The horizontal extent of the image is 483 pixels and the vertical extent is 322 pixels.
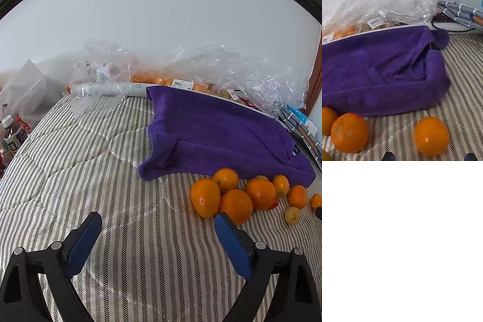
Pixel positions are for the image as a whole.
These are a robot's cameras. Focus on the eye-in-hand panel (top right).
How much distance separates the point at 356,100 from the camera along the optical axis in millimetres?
174

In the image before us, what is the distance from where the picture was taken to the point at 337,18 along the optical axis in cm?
45.8

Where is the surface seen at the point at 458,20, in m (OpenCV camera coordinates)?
(0.123, -0.147, 0.342)

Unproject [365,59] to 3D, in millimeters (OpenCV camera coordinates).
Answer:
(-70, -41, 297)

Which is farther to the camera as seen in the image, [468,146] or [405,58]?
[405,58]

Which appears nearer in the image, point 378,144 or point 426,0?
point 378,144

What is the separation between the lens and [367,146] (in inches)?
5.99

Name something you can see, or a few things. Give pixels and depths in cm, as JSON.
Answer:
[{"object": "purple towel", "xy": [364, 74], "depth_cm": 25.6}]

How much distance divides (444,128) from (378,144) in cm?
7.0

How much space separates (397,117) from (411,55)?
0.12m

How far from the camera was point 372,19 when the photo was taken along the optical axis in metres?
0.42

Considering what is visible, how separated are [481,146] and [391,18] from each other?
1.154ft

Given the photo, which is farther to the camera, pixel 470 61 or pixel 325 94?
pixel 470 61

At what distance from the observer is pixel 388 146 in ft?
0.49

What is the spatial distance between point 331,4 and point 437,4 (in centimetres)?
33.2

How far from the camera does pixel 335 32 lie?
431 mm

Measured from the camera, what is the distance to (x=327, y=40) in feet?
1.42

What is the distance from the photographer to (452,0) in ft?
1.13
